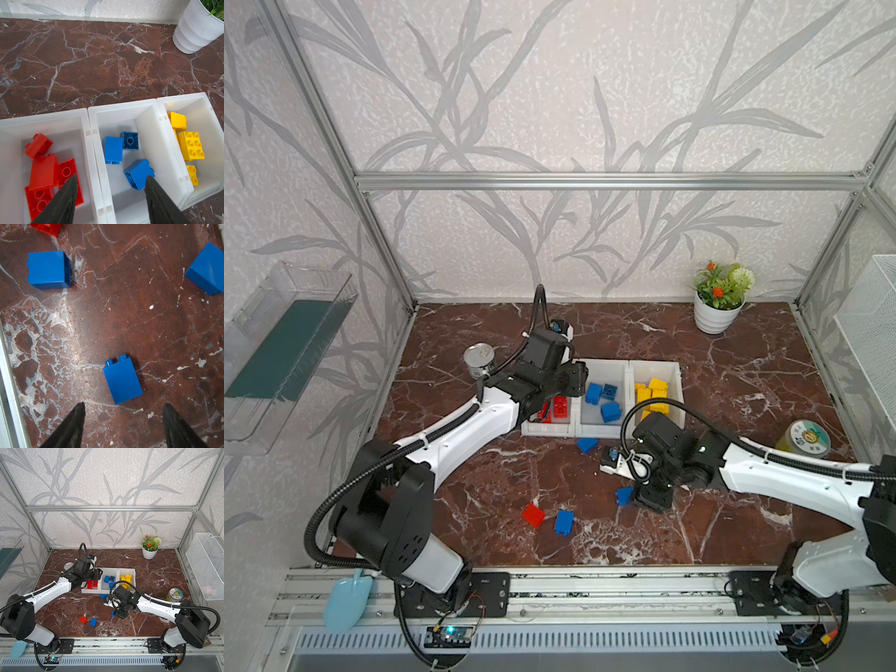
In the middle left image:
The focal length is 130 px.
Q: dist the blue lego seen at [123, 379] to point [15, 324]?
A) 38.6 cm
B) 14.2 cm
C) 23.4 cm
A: B
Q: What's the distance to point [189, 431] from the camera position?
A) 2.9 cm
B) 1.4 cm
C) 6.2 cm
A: C
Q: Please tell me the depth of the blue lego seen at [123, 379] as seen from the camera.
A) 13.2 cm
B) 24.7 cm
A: A
